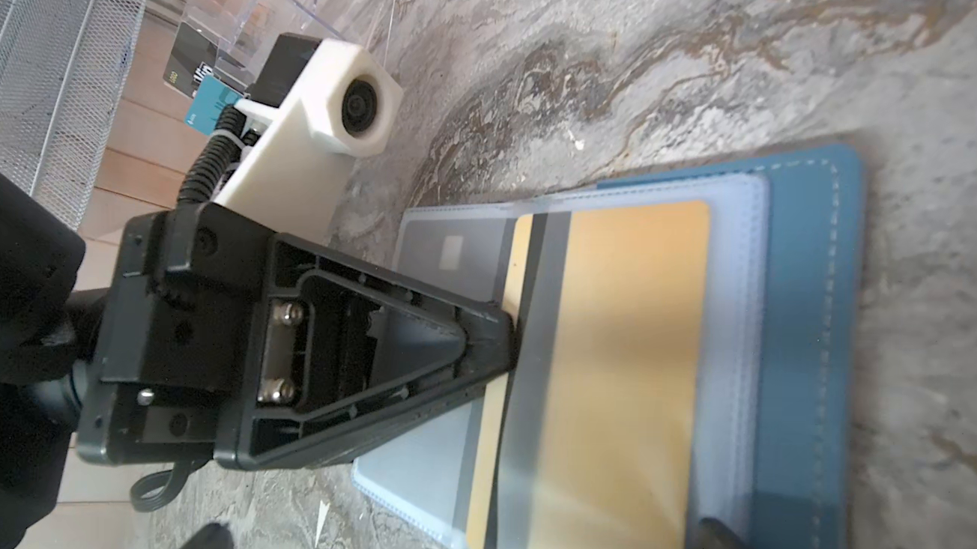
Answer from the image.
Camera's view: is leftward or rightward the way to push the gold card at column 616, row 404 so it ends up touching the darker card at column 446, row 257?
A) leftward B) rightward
A
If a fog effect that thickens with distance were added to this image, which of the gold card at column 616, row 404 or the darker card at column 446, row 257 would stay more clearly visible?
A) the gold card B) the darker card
A
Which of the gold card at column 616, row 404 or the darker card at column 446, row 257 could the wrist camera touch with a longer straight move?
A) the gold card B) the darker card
B
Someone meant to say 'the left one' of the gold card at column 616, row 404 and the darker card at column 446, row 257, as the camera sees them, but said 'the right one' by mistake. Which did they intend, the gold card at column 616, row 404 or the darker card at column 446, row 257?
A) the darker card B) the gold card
A
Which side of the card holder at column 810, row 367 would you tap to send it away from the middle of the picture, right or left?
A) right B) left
B
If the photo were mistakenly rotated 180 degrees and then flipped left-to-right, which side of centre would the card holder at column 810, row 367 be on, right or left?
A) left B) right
B
